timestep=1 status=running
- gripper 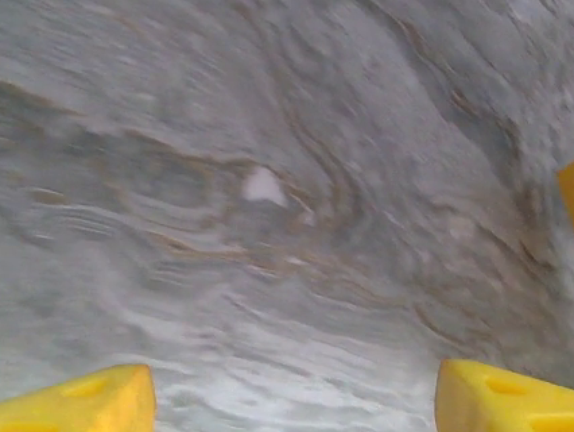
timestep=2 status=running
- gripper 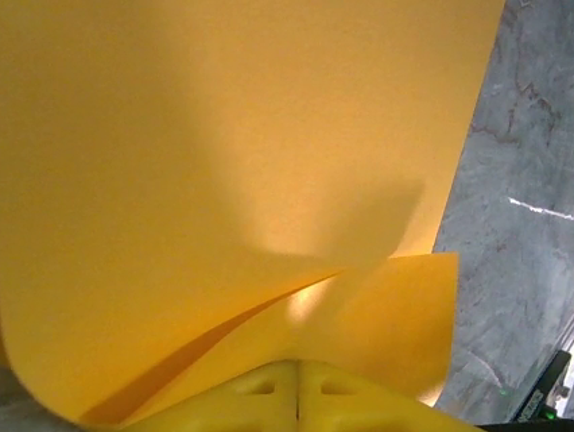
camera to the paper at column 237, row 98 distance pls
7 cm.

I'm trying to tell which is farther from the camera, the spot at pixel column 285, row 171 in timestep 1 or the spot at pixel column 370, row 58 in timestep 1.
The spot at pixel column 370, row 58 in timestep 1.

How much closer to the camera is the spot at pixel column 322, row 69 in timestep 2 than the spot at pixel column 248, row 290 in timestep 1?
16 cm.

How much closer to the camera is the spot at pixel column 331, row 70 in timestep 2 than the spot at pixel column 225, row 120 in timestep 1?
17 cm.

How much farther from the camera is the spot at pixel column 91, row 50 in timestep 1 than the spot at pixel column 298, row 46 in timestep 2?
15 cm.

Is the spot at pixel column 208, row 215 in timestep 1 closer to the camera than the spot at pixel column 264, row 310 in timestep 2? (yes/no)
No.

